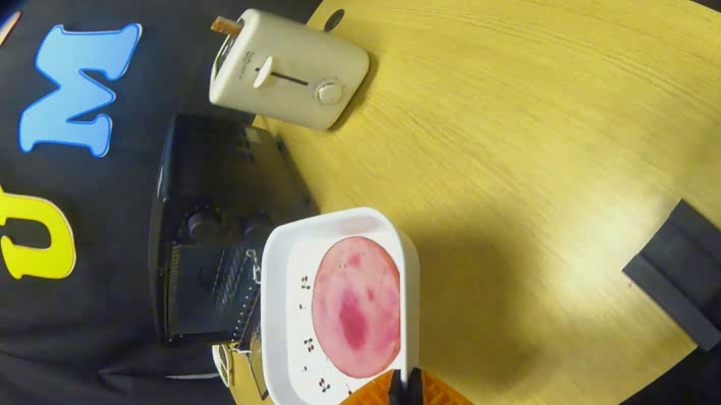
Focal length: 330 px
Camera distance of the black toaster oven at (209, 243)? Estimated at 0.341 m.
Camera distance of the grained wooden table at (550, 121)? Estimated at 0.191 m.
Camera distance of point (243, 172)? Estimated at 0.415 m.
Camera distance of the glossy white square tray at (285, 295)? Estimated at 0.244 m.
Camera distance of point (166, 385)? Estimated at 0.757 m.
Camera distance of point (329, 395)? Estimated at 0.184 m.
